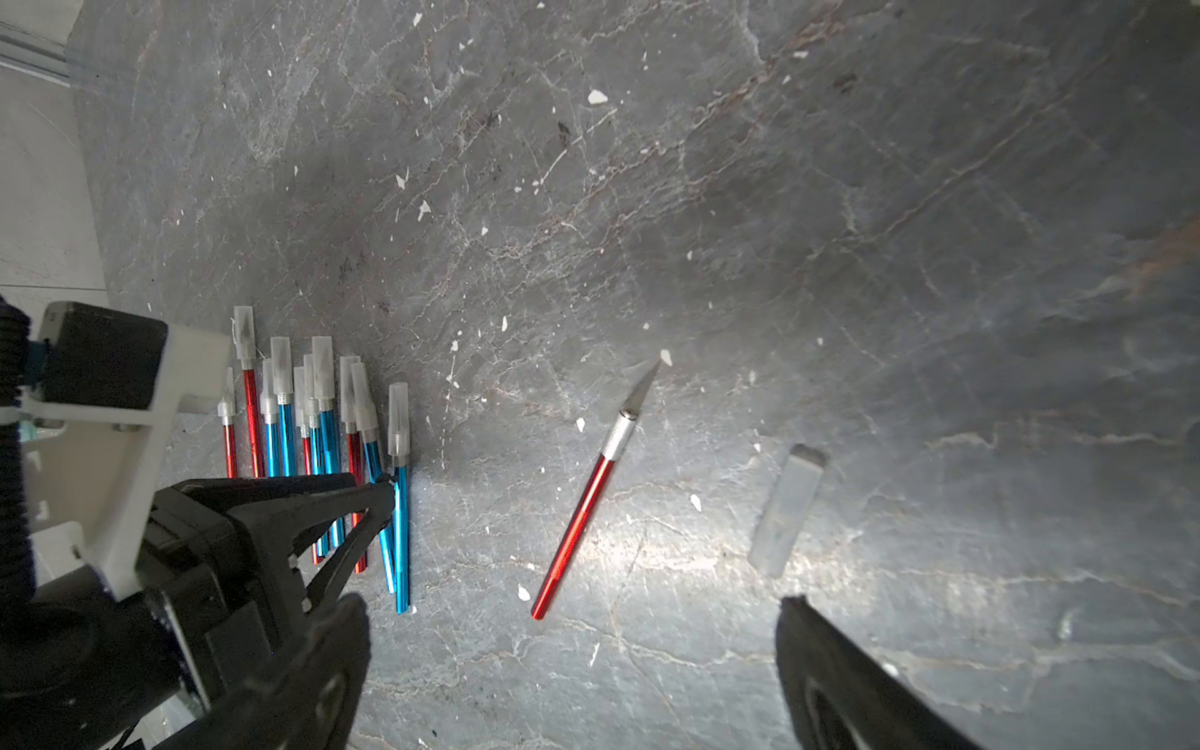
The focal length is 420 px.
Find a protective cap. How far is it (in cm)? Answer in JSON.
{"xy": [397, 392], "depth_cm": 25.5}
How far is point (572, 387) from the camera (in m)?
0.198
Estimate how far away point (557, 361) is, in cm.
20.0
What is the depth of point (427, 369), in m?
0.245
